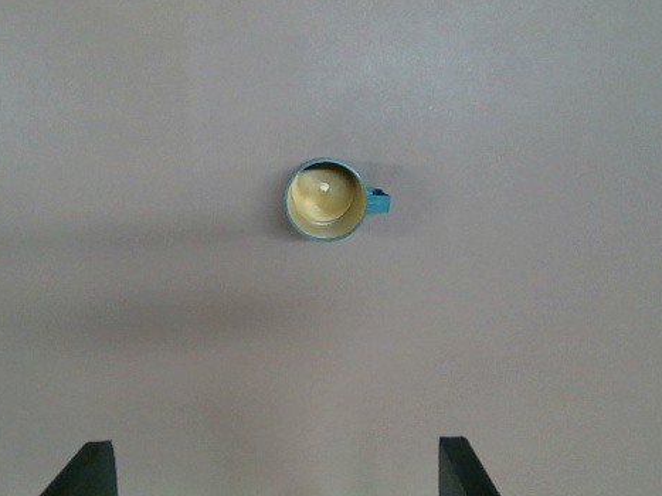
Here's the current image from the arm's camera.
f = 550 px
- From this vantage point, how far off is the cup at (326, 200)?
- 24.8 inches
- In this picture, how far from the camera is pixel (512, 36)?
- 23.8 inches
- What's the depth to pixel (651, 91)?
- 24.3 inches
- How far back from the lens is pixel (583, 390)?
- 27.1 inches
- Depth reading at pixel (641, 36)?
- 23.9 inches
